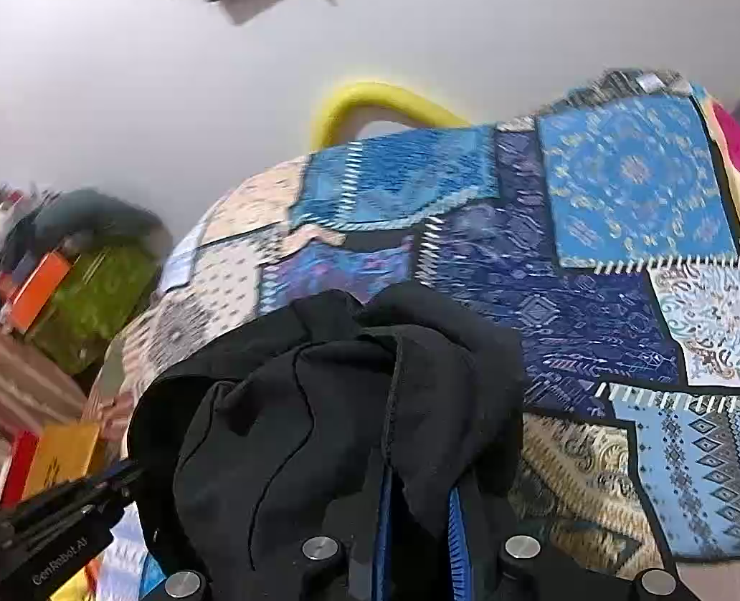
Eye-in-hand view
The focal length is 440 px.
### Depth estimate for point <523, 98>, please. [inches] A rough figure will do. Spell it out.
forty-three inches

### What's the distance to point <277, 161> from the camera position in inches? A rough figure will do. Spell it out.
fifty-two inches

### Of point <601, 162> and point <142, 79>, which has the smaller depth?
point <601, 162>

